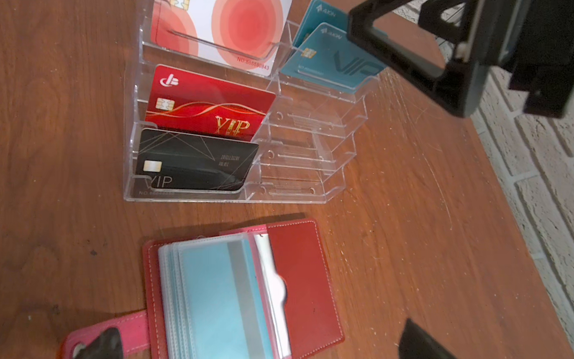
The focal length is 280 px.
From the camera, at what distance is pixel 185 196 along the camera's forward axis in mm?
218

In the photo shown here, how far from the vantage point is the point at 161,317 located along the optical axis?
17.8cm

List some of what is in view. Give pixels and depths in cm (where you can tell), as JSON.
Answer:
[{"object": "red VIP card", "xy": [207, 108], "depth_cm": 19.5}, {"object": "clear tiered acrylic stand", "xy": [302, 151]}, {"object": "red card holder", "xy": [302, 285], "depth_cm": 24.6}, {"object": "black VIP card", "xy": [193, 164], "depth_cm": 20.2}, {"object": "pale teal credit card", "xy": [216, 308], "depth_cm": 18.9}]

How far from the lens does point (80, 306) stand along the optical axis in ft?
0.525

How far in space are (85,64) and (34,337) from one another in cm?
18.0

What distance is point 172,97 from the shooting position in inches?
7.05

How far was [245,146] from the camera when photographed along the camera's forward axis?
8.36 inches

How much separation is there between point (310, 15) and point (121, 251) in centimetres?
20.8

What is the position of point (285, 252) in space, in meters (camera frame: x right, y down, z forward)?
(-0.003, 0.059, 0.246)

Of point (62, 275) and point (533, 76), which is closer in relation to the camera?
point (533, 76)

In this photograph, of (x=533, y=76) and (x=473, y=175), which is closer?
(x=533, y=76)

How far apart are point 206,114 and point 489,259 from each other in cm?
50.1

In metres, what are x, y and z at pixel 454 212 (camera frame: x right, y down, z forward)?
(0.260, 0.049, 0.470)

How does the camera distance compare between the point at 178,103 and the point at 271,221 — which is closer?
the point at 178,103

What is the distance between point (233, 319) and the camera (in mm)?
193

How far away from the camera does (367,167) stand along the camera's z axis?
1.245 feet

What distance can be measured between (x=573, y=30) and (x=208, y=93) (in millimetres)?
172

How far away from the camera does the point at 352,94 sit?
0.273 metres
